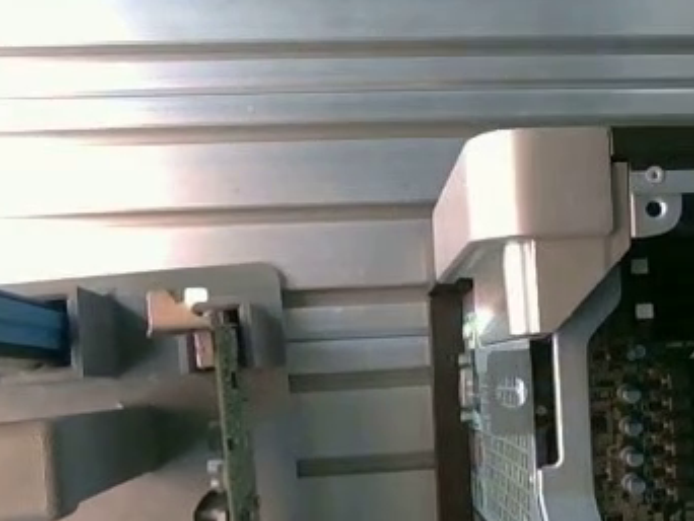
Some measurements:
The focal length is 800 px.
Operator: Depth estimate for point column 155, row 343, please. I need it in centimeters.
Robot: Approximately 37.3cm.
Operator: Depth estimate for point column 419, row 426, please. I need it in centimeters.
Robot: Approximately 37.4cm.
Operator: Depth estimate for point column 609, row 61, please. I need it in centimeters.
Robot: Approximately 39.7cm.
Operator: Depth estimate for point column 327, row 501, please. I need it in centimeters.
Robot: Approximately 37.0cm.
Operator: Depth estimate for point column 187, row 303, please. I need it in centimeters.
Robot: Approximately 25.7cm.
